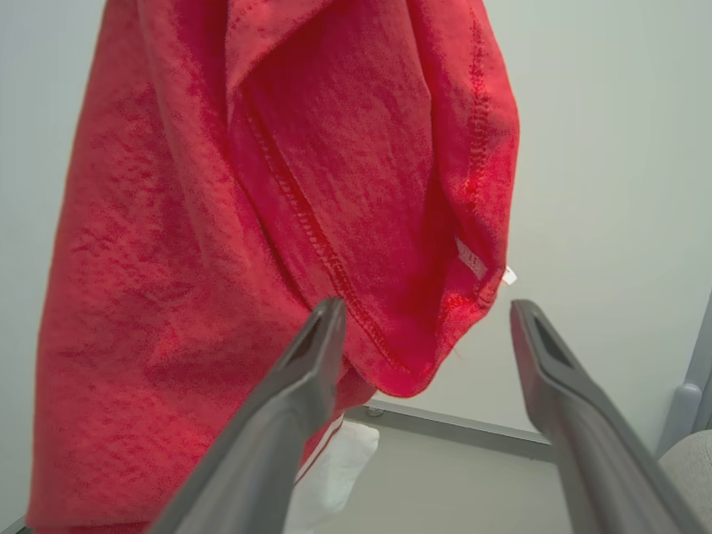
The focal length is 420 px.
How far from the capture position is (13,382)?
0.60 meters

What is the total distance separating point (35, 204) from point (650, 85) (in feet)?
2.78

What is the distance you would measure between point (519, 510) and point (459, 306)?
68.1 cm

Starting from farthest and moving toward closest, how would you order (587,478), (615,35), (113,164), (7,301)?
(7,301) → (615,35) → (113,164) → (587,478)

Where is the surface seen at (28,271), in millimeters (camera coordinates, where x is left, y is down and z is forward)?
(437, 7, 606)

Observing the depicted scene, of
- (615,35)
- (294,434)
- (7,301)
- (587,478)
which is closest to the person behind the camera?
(587,478)

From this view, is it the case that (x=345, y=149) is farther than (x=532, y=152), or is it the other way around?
(x=532, y=152)

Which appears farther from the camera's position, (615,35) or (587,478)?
(615,35)

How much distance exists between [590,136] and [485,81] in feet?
1.72

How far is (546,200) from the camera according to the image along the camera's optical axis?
60.9cm

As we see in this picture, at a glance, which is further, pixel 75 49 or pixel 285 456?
pixel 75 49

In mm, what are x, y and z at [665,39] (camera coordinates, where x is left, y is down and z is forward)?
(-407, -303, 493)

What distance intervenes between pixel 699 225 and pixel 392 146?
614 millimetres

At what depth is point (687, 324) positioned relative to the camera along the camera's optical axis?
0.57 meters

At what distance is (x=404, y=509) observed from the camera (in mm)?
682

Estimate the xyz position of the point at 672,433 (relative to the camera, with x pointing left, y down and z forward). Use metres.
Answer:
(-0.525, 0.277, 0.613)

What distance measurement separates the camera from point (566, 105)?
0.56 meters

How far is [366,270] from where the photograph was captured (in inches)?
6.38

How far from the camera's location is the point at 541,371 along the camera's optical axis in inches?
3.19

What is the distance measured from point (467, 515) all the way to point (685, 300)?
1.611 ft

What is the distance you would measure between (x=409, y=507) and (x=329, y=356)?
711mm

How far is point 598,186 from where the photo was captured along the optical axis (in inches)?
22.63

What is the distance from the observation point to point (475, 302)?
6.06 inches
